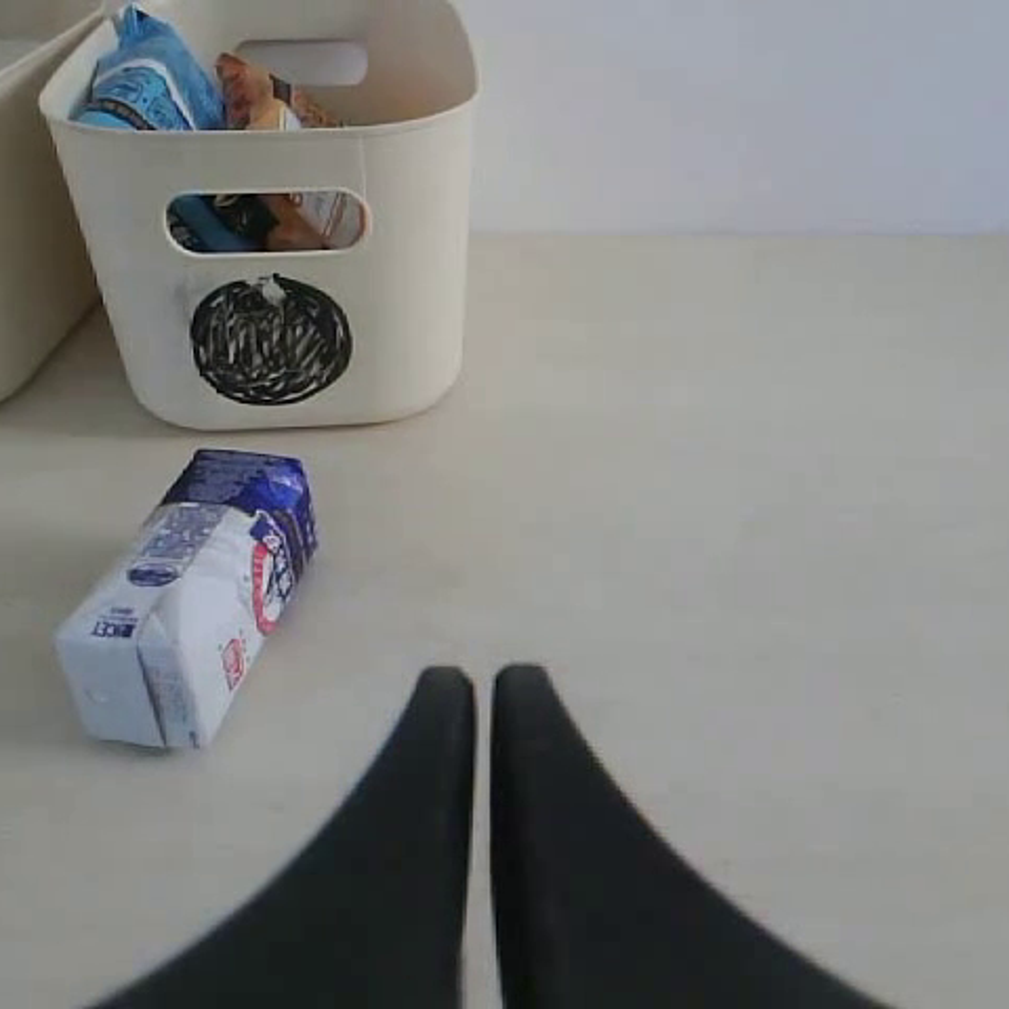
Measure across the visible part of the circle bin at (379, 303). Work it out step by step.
Physical size ~ 15.7 cm
Edge pixels: (80, 214), (467, 214)
Size in pixels = 467 - 80 = 387 px
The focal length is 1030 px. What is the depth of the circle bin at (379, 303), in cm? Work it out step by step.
Distance from the camera = focal length * physical size / size in pixels = 1030 * 15.7 / 387 = 41.8 cm
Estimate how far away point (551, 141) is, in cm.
63.3
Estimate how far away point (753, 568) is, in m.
0.41
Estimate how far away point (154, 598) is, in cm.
31.8
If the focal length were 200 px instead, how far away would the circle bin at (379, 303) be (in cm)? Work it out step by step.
Distance from the camera = focal length * physical size / size in pixels = 200 * 15.7 / 387 = 8.1 cm
